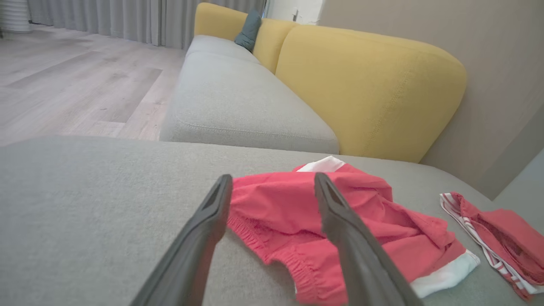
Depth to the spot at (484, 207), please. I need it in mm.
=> 462 mm
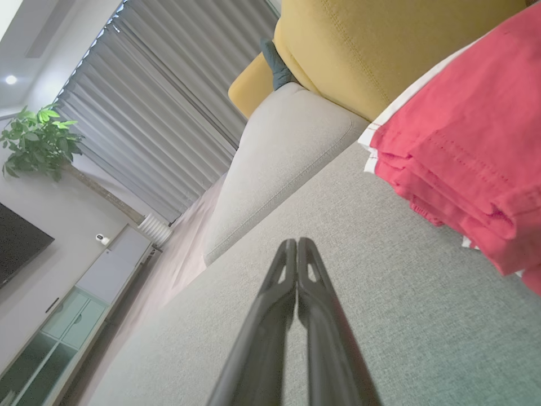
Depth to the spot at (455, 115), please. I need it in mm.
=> 147 mm
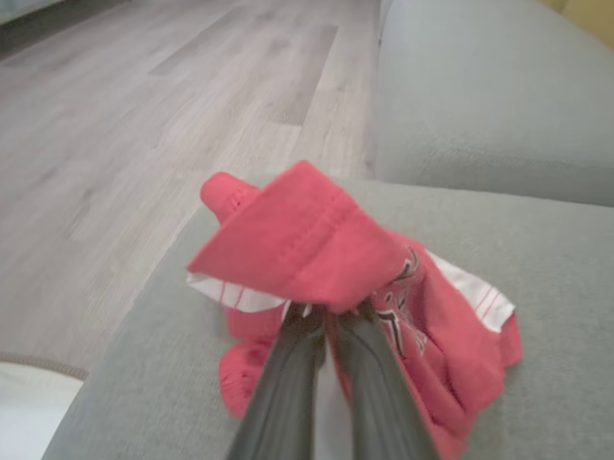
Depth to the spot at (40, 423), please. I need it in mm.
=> 434 mm
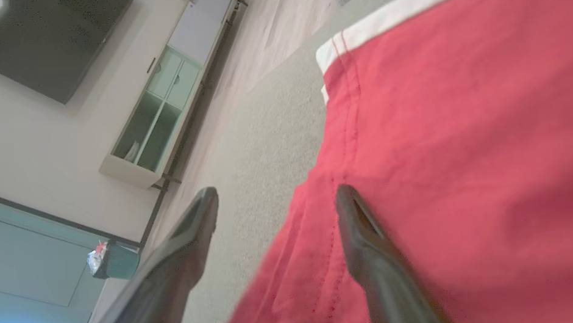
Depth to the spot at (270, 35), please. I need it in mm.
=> 1851 mm
